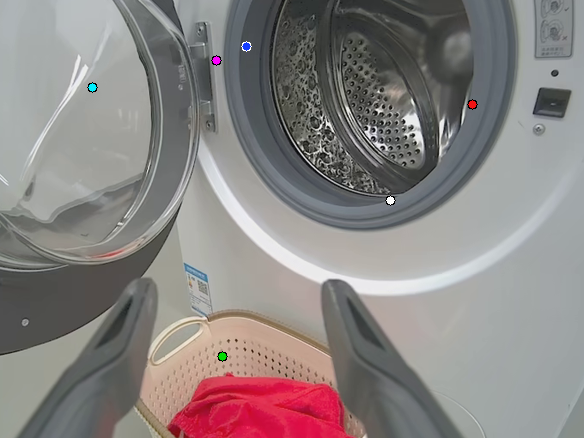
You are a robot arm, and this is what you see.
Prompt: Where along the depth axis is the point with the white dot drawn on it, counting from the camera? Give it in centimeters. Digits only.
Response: 46.6

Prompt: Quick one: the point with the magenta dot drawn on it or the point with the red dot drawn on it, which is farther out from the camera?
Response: point with the magenta dot drawn on it

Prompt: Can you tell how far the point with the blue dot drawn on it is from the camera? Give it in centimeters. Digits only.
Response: 48.9

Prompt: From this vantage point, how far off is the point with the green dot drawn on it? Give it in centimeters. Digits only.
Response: 58.9

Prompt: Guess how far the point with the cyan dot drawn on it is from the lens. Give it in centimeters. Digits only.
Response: 35.5

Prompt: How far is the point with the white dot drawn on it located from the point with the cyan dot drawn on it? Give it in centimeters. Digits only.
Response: 30.6

